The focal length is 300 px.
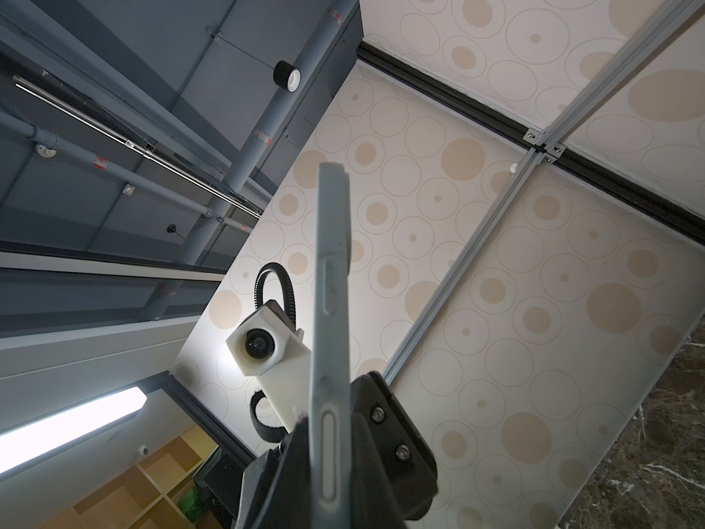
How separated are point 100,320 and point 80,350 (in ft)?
1.41

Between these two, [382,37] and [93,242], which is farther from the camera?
[93,242]

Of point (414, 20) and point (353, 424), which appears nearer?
point (353, 424)

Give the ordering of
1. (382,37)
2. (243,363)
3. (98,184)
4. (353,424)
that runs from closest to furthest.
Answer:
(353,424) → (243,363) → (382,37) → (98,184)

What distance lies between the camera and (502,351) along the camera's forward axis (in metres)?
0.73

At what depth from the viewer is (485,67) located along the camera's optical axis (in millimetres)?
652

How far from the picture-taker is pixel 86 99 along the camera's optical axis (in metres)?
1.55

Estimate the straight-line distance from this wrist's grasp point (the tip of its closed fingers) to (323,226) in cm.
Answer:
6.1

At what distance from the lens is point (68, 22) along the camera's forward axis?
5.277 feet

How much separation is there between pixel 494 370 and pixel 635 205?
0.46m

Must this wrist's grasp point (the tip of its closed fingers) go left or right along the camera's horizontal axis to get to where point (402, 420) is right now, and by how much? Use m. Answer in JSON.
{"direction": "right", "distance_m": 0.038}

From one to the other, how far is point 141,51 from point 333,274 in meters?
2.82

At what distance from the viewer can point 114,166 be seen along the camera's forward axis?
1.57m

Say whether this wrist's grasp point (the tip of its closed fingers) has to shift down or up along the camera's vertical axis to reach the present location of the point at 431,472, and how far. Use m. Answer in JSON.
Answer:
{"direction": "down", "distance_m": 0.063}

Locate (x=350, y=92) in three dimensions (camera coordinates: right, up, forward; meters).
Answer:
(-0.007, 0.445, 0.822)

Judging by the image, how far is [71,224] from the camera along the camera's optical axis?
2157mm

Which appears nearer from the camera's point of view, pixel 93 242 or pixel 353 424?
pixel 353 424

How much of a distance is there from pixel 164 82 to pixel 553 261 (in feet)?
9.27

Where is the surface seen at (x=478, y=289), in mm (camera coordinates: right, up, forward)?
(303, -56, 742)

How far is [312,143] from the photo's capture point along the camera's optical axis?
82.5 centimetres

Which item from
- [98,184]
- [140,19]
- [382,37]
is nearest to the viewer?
[382,37]

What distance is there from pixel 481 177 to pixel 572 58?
0.27 metres

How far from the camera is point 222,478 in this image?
2.845ft

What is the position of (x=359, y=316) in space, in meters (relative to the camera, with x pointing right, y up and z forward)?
(0.016, -0.126, 0.774)

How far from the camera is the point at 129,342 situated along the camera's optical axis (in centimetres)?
230.7

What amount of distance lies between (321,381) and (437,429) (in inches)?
30.35

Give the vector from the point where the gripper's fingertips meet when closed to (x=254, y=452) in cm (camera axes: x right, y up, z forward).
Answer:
(-25.9, -42.1, 68.6)
